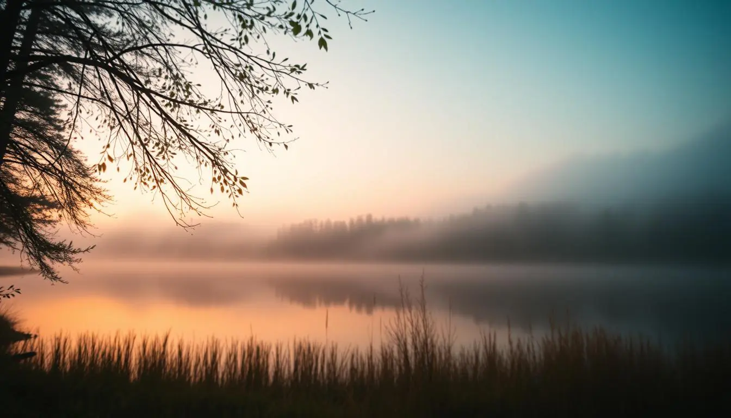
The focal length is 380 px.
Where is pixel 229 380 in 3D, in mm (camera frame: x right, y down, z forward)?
(-2654, 3356, 7414)

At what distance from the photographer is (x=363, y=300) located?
40406 millimetres

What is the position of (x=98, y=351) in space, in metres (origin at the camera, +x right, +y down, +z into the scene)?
(-5.37, 2.86, 7.62)

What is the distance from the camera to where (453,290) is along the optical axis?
57125 millimetres

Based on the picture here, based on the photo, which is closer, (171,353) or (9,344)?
(171,353)

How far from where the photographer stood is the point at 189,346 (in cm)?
791

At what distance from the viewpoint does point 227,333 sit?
19.9 m

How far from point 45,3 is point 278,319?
23694 millimetres

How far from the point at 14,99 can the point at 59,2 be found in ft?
11.1

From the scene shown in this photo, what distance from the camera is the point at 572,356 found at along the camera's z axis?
293 inches

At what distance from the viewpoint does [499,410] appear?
6168mm

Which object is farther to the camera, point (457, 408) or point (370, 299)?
point (370, 299)

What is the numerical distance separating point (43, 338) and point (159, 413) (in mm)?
5031

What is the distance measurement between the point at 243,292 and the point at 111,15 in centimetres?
4680

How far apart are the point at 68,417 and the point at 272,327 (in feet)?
60.7

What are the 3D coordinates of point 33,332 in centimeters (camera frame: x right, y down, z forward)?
(-1374, 510, 1569)

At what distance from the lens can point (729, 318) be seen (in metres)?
27.7

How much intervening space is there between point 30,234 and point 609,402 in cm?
1082

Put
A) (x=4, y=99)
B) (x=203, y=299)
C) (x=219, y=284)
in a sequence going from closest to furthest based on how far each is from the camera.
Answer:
(x=4, y=99) < (x=203, y=299) < (x=219, y=284)

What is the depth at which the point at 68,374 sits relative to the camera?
20.0ft

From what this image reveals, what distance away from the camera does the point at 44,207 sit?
11.4 meters

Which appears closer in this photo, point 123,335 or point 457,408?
point 457,408

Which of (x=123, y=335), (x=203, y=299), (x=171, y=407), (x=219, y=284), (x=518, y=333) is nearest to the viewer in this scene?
(x=171, y=407)
